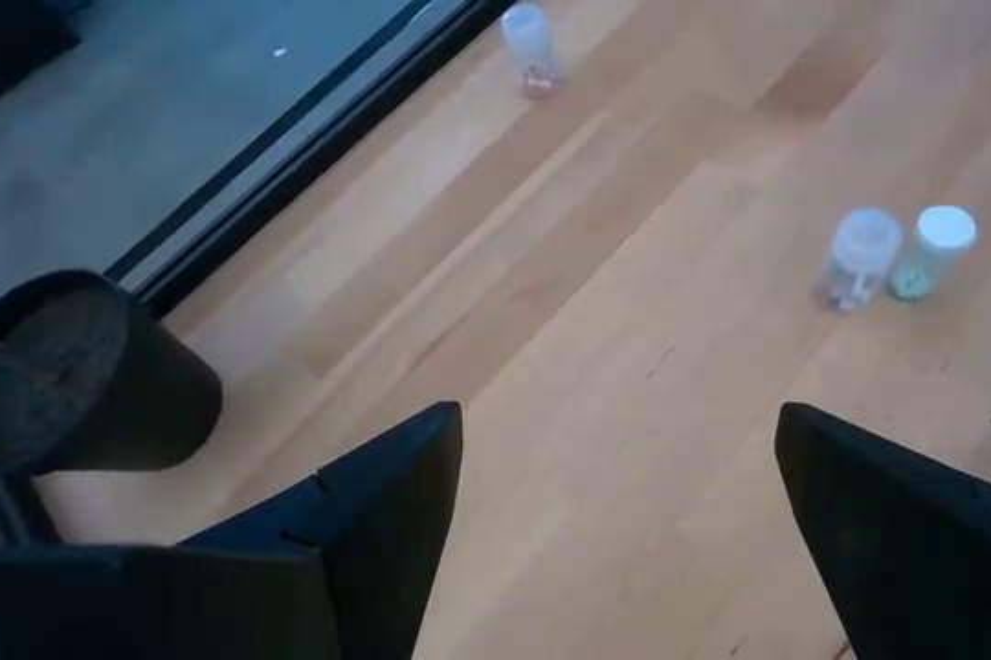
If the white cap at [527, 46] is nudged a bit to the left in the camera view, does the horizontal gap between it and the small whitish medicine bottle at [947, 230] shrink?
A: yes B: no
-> B
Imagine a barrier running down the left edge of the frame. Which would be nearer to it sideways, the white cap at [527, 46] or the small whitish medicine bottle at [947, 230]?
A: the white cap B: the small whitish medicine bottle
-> A
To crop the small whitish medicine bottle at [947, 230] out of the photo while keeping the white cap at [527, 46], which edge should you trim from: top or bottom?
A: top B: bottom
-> B
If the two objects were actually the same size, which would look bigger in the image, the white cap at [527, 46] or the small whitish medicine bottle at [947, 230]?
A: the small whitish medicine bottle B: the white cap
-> A
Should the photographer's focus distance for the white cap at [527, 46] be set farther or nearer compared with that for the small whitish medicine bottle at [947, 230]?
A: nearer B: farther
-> B
